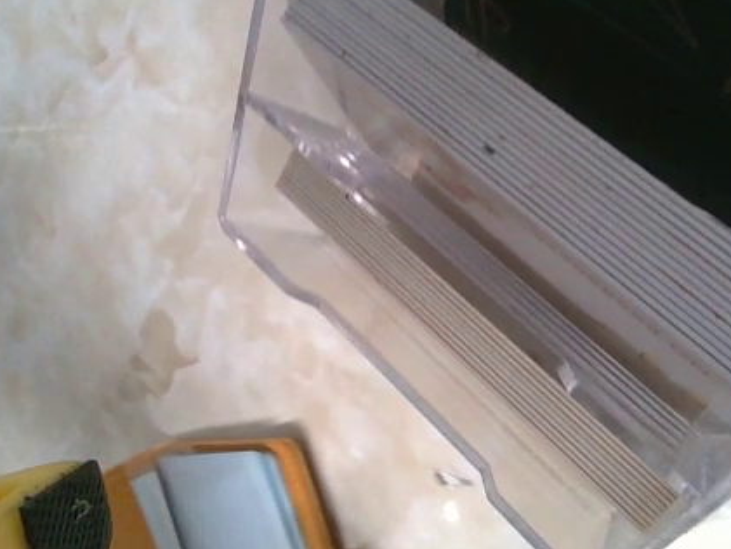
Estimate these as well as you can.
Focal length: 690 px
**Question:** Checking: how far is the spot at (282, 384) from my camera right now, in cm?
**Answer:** 22.2 cm

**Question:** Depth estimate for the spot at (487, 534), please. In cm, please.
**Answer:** 18.3 cm

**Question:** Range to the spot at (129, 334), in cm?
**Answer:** 27.5 cm

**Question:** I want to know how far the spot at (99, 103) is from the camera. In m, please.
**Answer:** 0.250 m

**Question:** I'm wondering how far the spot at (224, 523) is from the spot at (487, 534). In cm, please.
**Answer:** 10.2 cm

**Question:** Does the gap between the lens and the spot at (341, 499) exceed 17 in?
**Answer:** No

